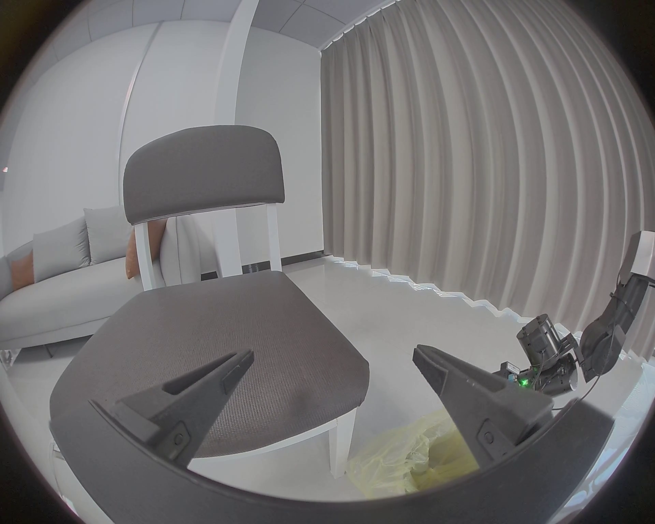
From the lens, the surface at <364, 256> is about 1.70 m away.
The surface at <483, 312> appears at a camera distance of 0.88 m.
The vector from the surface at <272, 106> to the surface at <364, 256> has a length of 1.86 m.
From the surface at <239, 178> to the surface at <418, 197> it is 1.27 m.
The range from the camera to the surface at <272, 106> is 1.42 m.
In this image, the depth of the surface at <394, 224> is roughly 1.38 m.
